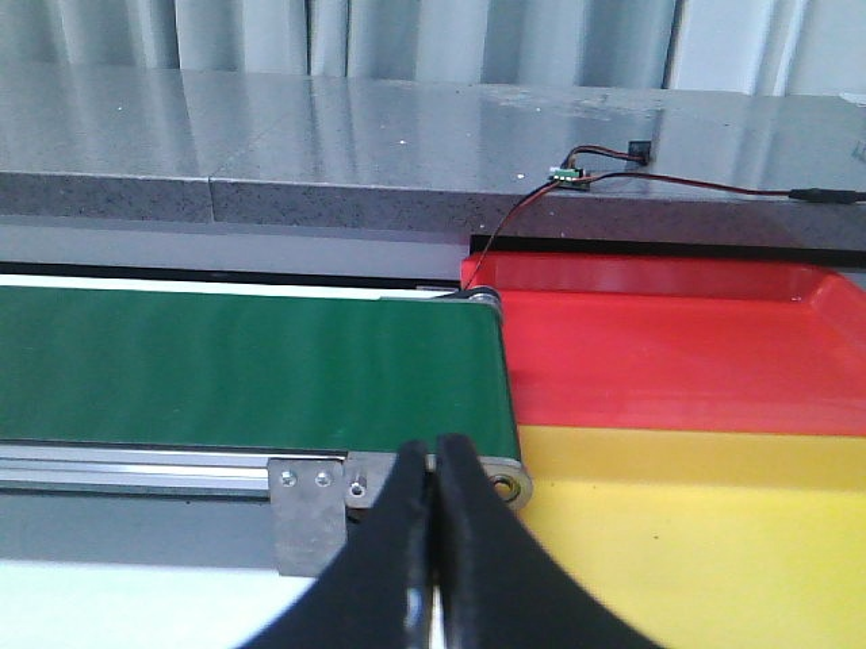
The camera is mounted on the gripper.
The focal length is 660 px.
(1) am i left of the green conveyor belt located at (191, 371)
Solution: no
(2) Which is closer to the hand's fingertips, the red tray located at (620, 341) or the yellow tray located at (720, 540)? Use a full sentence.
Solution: Looking at the red tray located at (620, 341) and the yellow tray located at (720, 540), the one closer to the robot's fingers is the yellow tray.
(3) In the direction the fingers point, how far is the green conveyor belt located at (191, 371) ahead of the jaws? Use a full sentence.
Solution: The forward offset of the green conveyor belt located at (191, 371) from the gripper's fingertips along the gripper's axis is 212 mm.
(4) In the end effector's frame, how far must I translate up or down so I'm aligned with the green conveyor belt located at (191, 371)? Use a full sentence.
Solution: The TCP, moving up or down in the end effector's frame to center on the green conveyor belt located at (191, 371), needs to go 80 mm down.
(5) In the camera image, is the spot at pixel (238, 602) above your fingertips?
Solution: No.
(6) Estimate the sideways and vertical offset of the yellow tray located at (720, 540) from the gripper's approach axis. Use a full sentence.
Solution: To line the gripper up with the yellow tray located at (720, 540) in its own frame, it should move 143 mm right and 157 mm down.
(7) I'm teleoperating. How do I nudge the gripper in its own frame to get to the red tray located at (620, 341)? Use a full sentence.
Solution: Using the gripper's own axes, the move from the fingertips to the red tray located at (620, 341) is 145 mm right, 137 mm down and 386 mm forward.
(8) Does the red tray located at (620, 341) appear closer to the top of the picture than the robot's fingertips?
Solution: Yes.
